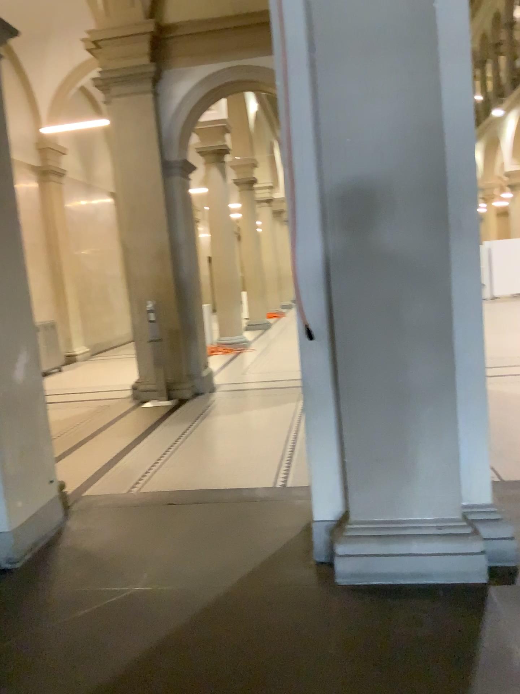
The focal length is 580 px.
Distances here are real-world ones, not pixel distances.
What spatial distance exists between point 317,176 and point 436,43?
78 centimetres

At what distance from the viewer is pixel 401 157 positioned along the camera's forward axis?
2.65 meters

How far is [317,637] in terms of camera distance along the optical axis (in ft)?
8.01

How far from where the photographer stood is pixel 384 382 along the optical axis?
2.79 meters

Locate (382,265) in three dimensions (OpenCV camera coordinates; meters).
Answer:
(0.58, -0.35, 2.72)

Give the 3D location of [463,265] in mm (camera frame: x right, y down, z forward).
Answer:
(1001, -361, 2826)

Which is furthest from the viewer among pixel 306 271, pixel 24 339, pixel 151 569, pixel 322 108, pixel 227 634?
pixel 24 339

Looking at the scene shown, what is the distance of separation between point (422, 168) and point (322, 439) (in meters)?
1.41

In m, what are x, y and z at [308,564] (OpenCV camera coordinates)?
(0.26, 1.19, 3.06)

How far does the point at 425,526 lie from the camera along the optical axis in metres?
2.83

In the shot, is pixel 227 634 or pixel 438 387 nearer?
pixel 227 634

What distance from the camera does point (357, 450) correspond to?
285cm

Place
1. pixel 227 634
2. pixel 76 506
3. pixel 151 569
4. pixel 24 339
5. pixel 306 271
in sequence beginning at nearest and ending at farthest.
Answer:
pixel 227 634
pixel 306 271
pixel 151 569
pixel 24 339
pixel 76 506

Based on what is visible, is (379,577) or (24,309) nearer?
(379,577)

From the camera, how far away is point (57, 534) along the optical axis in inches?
147

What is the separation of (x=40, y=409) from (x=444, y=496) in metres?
2.52

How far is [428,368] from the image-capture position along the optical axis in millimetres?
2762

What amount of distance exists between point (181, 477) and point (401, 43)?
3320 mm

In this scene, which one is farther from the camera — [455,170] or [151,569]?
[151,569]

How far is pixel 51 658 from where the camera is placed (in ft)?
8.03

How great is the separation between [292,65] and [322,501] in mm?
2202

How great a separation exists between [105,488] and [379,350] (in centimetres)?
264

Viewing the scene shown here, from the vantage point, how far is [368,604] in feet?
8.69
